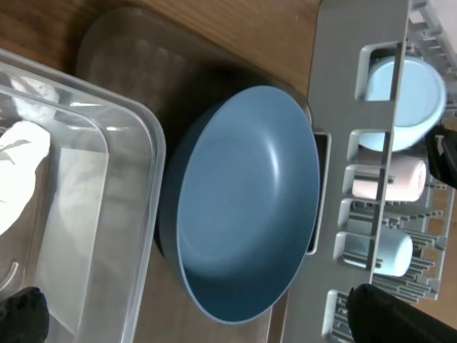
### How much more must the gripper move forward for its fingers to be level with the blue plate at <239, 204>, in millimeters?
225 millimeters

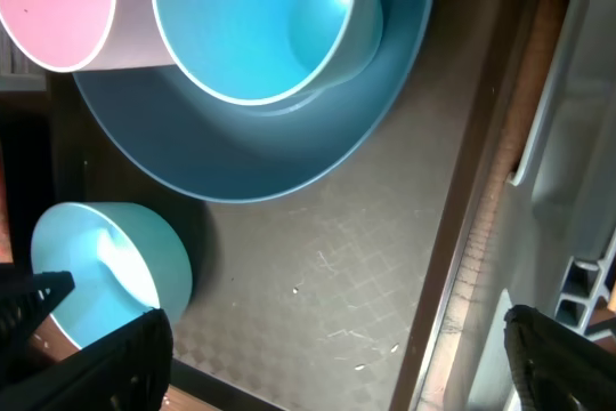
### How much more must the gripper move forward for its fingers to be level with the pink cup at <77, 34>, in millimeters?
106 millimeters

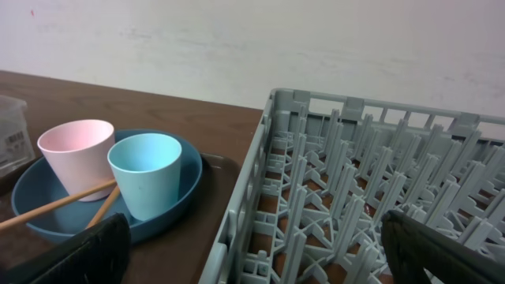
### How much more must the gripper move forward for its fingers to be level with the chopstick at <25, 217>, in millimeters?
108 millimeters

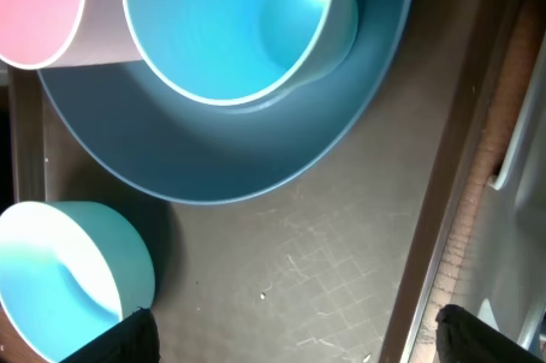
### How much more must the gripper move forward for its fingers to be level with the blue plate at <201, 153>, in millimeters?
140 millimeters

